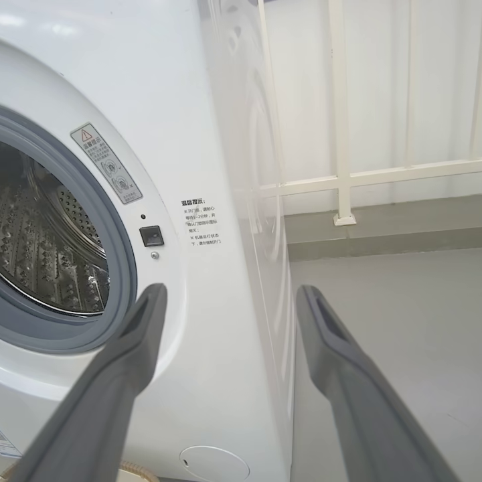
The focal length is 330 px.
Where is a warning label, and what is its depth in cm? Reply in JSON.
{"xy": [86, 136], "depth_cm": 29.2}
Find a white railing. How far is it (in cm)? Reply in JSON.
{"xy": [396, 175], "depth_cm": 98.7}
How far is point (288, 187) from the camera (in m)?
1.062
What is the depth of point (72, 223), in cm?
70.2
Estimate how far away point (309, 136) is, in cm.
101.5
